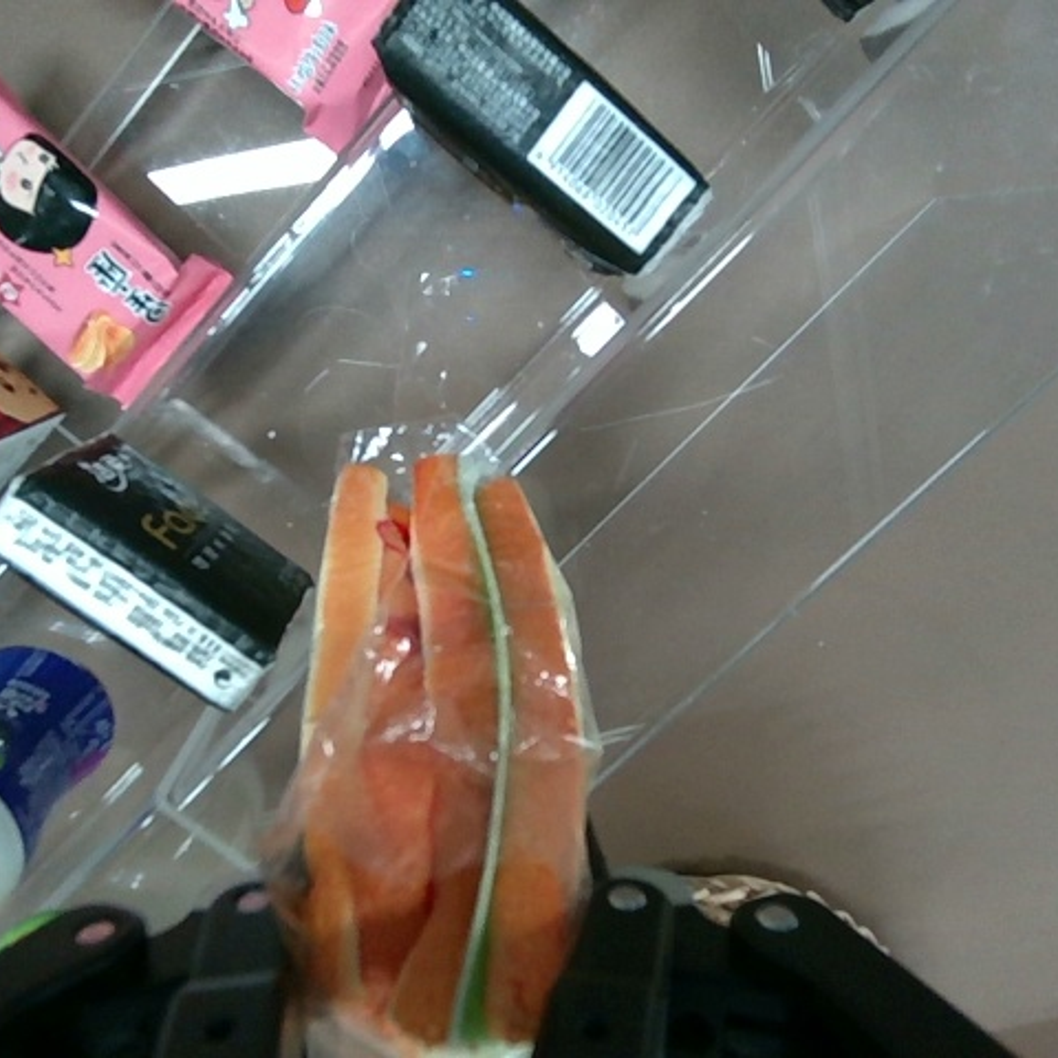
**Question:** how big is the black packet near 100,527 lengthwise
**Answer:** approx. 7.2 centimetres

